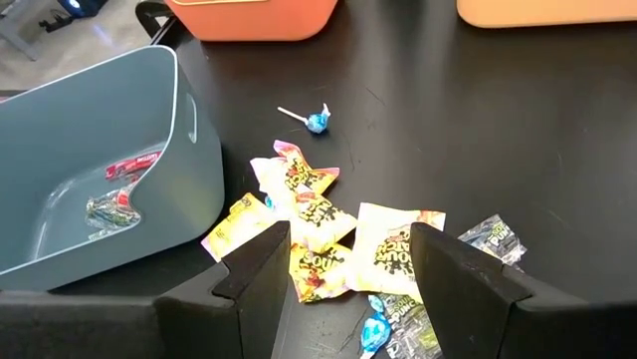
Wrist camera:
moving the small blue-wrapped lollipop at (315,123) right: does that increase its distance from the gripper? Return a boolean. False
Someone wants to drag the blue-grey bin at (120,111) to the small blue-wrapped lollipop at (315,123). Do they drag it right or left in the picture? Right
